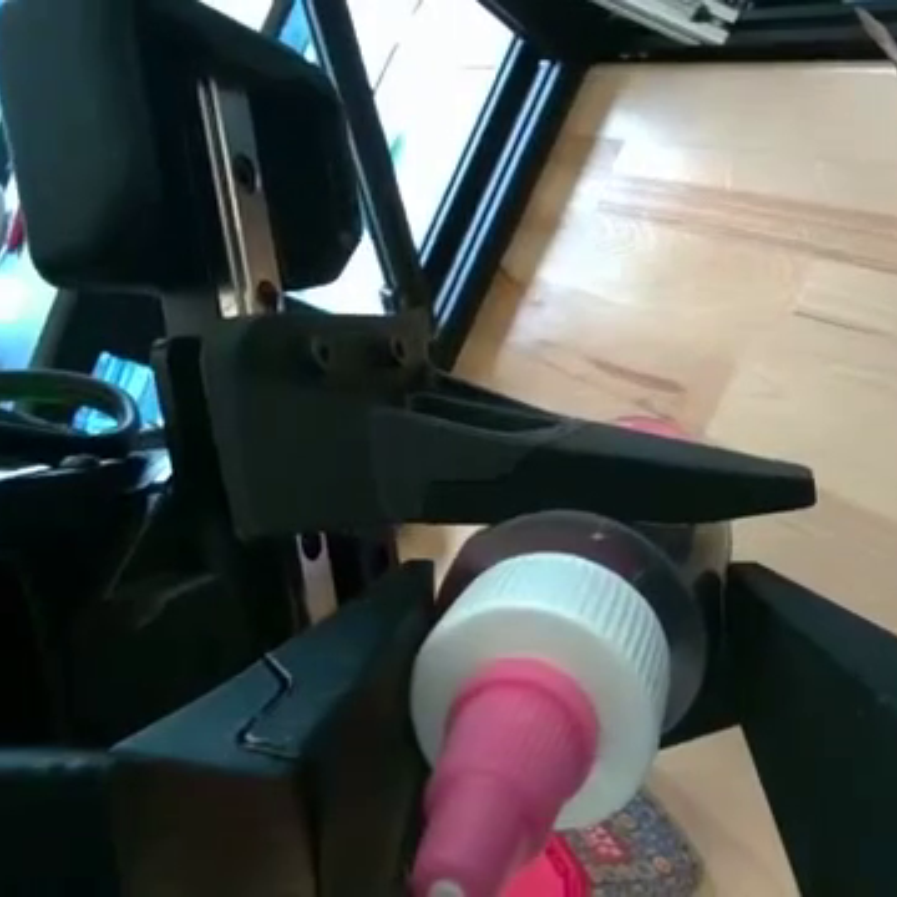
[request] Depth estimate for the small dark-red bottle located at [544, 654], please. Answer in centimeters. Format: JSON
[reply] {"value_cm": 7.8}
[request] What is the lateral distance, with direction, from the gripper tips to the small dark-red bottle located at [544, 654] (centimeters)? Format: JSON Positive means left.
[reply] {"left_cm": 0.6}
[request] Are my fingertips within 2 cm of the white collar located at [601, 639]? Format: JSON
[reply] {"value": false}
